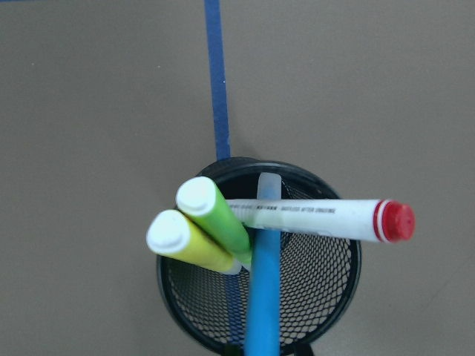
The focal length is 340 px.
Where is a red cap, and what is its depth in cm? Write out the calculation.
Location: (398, 219)
Edges: (394, 201), (394, 242)
Size in pixels = 242 - 201 = 41 px
Real size: about 1.4 cm
Distance from the camera = focal length * real size / size in pixels = 340 * 1.4 / 41 = 11.6 cm
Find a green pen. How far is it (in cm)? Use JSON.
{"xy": [200, 199], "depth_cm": 12.3}
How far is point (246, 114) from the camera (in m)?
0.236
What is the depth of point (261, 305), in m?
0.152
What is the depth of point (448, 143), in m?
0.253
